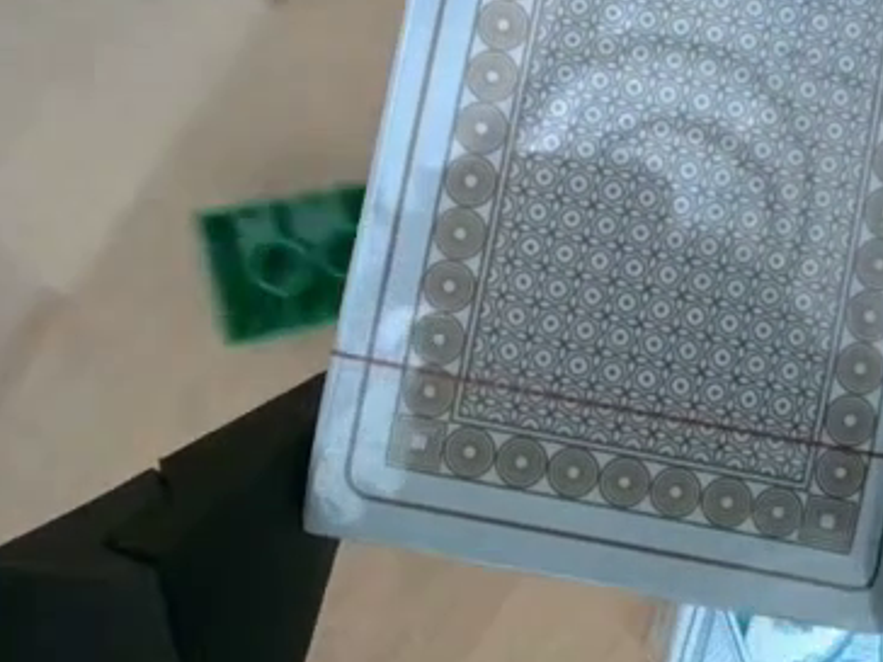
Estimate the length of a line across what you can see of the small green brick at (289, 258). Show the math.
Real span ≈ 3.0 cm
Edge pixels: (280, 201), (301, 328)
Apparent span = sqrt((301 - 280)^2 + (328 - 201)^2) = 129 px
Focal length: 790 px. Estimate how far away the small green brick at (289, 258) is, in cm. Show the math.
Depth = focal length * real span / apparent span = 790 * 3.0 / 129 = 18.4 cm
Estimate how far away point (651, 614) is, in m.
0.226
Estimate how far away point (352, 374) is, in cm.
8.2
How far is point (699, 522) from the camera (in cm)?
8.4
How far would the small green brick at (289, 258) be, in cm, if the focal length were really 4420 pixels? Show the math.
Depth = focal length * real span / apparent span = 4420 * 3.0 / 129 = 102.8 cm
